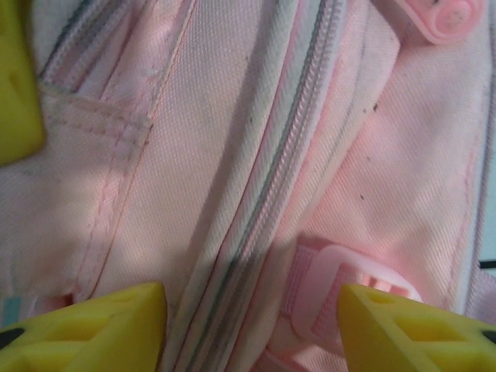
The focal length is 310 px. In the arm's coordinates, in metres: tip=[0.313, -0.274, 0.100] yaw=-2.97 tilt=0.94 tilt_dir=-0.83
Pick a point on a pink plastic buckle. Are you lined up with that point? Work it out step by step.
Pink plastic buckle: at (436, 23)
Where the gripper would land if it went straight down: (257, 298)
Offset right in the picture ≈ 0.060 m
Offset up in the picture ≈ 0.082 m
Picture right, in the arm's axes = (cos(yaw), sin(yaw)) = (cos(-2.97), sin(-2.97)) = (-0.985, -0.171)
Picture up, in the arm's axes = (-sin(yaw), cos(yaw)) = (0.171, -0.985)
Move = offset right * picture right + offset up * picture up = 0.060 * (-0.985, -0.171) + 0.082 * (0.171, -0.985) = (-0.045, -0.091) m
Goal = tip + move = (0.313, -0.274) + (-0.045, -0.091) = (0.268, -0.365) m
Distance to move = sqrt((-0.045)^2 + (-0.091)^2) = 0.102 m
Lined up (within 0.02 m)? 0.102 >= 0.02, so no
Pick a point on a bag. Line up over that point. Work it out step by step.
Bag: at (242, 146)
Where the gripper would land if it went straight down: (257, 298)
Offset right in the picture ≈ 0.007 m (as if seen from straight overhead; perspective puts the point's pixel left of the landing spot)
Offset up in the picture ≈ 0.042 m
Picture right, in the arm's axes = (cos(yaw), sin(yaw)) = (cos(-2.97), sin(-2.97)) = (-0.985, -0.171)
Picture up, in the arm's axes = (-sin(yaw), cos(yaw)) = (0.171, -0.985)
Move = offset right * picture right + offset up * picture up = 0.007 * (-0.985, -0.171) + 0.042 * (0.171, -0.985) = (0.000, -0.043) m
Goal = tip + move = (0.313, -0.274) + (0.000, -0.043) = (0.313, -0.317) m
Distance to move = sqrt(0.000^2 + (-0.043)^2) = 0.043 m
Lined up to begin with (within 0.02 m)? 0.043 >= 0.02, so no
